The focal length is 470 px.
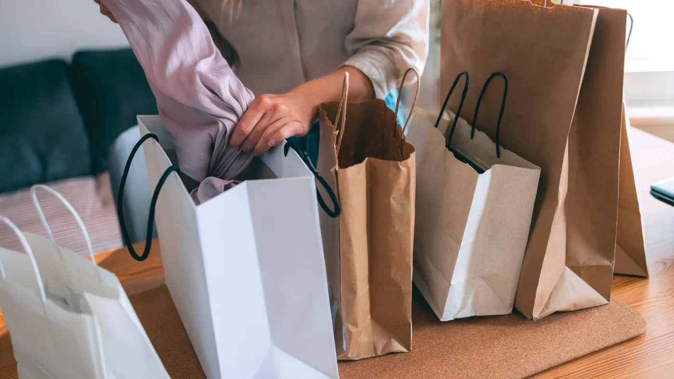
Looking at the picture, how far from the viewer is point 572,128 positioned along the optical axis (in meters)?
0.55

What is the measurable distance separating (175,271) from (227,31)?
1.28ft

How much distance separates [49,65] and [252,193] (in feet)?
5.54

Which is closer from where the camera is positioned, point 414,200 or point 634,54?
point 414,200

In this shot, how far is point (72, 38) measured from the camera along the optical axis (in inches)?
73.6

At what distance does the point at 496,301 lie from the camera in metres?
0.61

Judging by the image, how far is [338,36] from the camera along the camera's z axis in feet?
2.52

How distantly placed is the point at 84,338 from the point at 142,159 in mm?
1142

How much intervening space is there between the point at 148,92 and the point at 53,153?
1.30 ft

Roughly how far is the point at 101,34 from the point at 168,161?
1731 mm

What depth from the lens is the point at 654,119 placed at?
1354mm

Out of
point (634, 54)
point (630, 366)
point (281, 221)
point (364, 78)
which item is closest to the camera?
point (281, 221)

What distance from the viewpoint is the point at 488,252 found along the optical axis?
0.59 m

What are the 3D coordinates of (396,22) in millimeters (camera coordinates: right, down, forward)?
(92, -255, 713)

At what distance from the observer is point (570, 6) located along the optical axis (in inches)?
20.2

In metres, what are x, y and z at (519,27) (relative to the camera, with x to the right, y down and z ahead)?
(0.23, -0.20, 0.58)

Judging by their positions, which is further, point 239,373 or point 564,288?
point 564,288

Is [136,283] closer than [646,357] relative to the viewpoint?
No

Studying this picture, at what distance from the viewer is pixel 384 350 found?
1.83 feet

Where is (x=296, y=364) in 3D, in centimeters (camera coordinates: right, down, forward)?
(-4, 19, 50)

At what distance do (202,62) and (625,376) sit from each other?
0.57m

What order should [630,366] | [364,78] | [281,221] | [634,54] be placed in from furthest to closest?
[634,54]
[364,78]
[630,366]
[281,221]

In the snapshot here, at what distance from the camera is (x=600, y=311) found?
604mm
